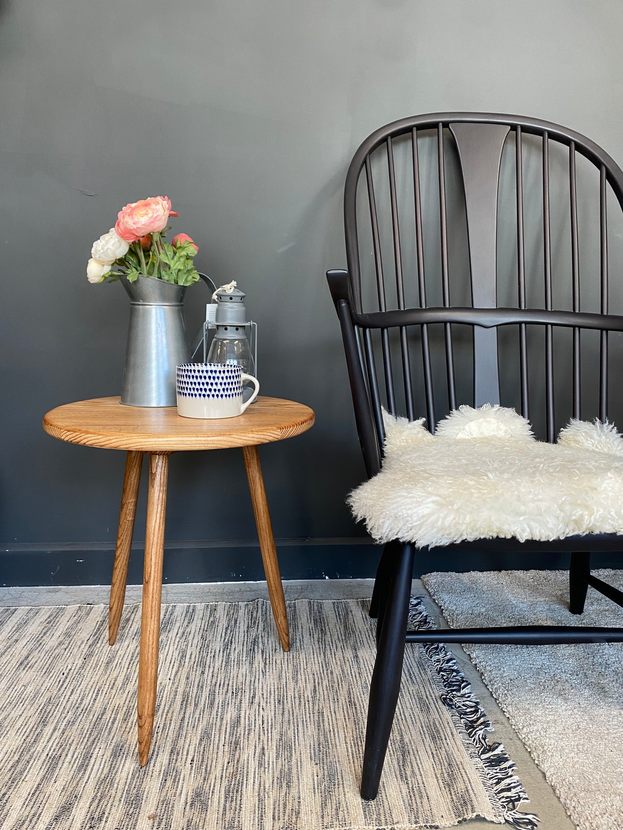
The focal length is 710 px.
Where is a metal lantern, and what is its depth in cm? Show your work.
Location: (229, 332)
Edge pixels: (221, 285), (245, 400)
Size in pixels = √((245 − 221)² + (400 − 285)²) = 117 px
Actual size ≈ 19.5 cm
Distance = focal length × actual size / size in pixels = 710 × 19.5 / 117 = 118.3 cm
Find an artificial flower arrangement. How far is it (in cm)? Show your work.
Location: (143, 247)
Edge pixels: (90, 251), (193, 242)
Size in pixels = √((193 − 90)² + (251 − 242)²) = 103 px
Actual size ≈ 16.1 cm
Distance = focal length × actual size / size in pixels = 710 × 16.1 / 103 = 111.0 cm
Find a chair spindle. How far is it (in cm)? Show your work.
Location: (548, 290)
Edge pixels: (546, 130), (551, 442)
Size in pixels = √((551 − 546)² + (442 − 130)²) = 312 px
Actual size ≈ 54.9 cm
Distance = focal length × actual size / size in pixels = 710 × 54.9 / 312 = 124.9 cm
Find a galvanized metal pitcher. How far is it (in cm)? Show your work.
Location: (154, 343)
Edge pixels: (148, 406), (157, 280)
Size in pixels = √((157 − 148)² + (406 − 280)²) = 126 px
Actual size ≈ 20.3 cm
Distance = focal length × actual size / size in pixels = 710 × 20.3 / 126 = 114.4 cm
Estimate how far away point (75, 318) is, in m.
1.433
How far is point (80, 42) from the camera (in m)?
1.354
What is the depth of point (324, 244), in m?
1.444
